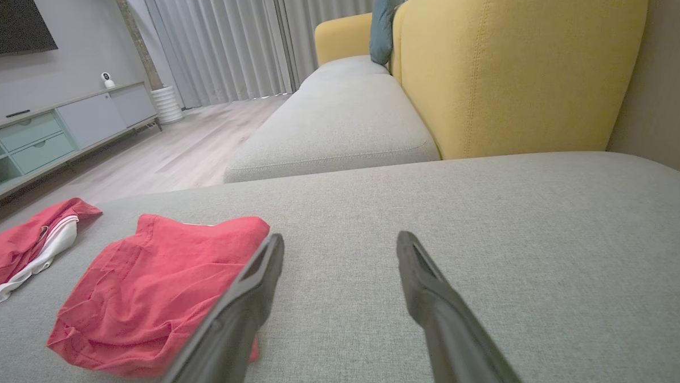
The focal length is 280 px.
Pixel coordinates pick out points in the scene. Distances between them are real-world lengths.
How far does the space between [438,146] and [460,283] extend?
21.35 inches

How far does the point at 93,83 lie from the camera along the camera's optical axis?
8.582ft

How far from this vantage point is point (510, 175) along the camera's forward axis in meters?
0.399

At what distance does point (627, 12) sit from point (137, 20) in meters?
4.203

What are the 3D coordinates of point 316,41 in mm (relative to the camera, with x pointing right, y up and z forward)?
(-231, 1427, 2812)

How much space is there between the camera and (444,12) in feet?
2.157

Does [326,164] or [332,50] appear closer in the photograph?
[326,164]

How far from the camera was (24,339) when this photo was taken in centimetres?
26.3

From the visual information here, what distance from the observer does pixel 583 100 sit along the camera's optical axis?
52.0 centimetres

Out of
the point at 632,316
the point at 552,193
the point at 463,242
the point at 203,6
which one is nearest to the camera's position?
the point at 632,316

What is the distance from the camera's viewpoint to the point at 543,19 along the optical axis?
471 mm

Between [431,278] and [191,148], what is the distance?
2443 millimetres

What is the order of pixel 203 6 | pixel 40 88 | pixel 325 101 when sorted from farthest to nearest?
1. pixel 203 6
2. pixel 40 88
3. pixel 325 101

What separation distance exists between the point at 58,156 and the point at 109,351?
2.536m

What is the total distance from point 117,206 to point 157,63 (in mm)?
3732

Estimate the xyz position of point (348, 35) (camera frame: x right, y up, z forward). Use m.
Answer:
(0.076, 1.412, 2.688)

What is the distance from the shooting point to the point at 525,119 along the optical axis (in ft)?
1.783

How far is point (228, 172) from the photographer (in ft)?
2.403

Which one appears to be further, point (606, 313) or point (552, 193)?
point (552, 193)

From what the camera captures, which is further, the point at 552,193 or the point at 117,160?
the point at 117,160

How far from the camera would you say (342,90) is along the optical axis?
124.3 cm

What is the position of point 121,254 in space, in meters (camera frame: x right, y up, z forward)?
(-0.199, -0.057, 0.244)

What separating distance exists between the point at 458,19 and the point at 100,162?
111.25 inches
